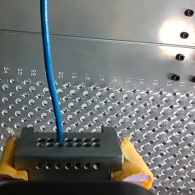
Query: Find the depth of the spot at column 188, row 131.
[a] 48.6 centimeters [b] 17.6 centimeters [c] 29.2 centimeters [d] 10.6 centimeters
Result: [a] 48.6 centimeters
Query: i need the depth for the spot at column 116, row 78
[a] 44.9 centimeters [b] 21.3 centimeters
Result: [a] 44.9 centimeters
Query: I want to know how far the spot at column 151, row 135 is from the camera.
[a] 82.2 centimeters [b] 28.2 centimeters [c] 48.1 centimeters
Result: [c] 48.1 centimeters
Query: Estimate how far from the lens the spot at column 38, row 2 is.
[a] 24.1 centimeters [b] 40.7 centimeters
Result: [b] 40.7 centimeters
